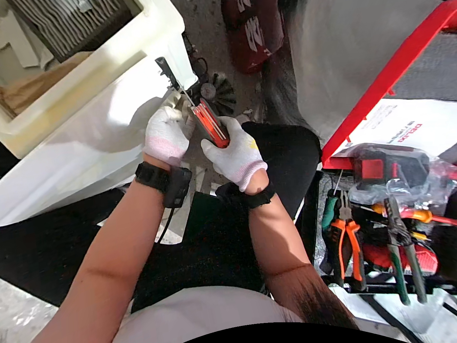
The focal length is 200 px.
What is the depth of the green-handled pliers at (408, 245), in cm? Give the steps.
Edges: (385, 198), (409, 303)
Actual size parallel to the image plane: about 20.7 cm
Apparent size = sqrt((409 - 385)^2 + (303 - 198)^2) = 108 px
Distance from the camera = focal length * actual size / apparent size = 200 * 20.7 / 108 = 38.3 cm
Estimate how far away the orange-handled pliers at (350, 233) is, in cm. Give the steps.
Edges: (344, 191), (354, 289)
Actual size parallel to the image plane: about 20.8 cm
Apparent size = sqrt((354 - 344)^2 + (289 - 191)^2) = 99 px
Distance from the camera = focal length * actual size / apparent size = 200 * 20.8 / 99 = 42.0 cm
